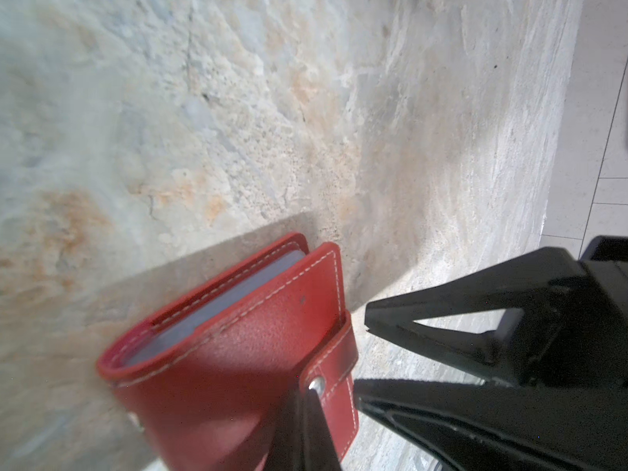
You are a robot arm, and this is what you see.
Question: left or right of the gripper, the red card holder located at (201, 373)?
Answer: left

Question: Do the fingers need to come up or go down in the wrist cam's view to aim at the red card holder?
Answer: up

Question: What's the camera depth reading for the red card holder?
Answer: 0.070 meters

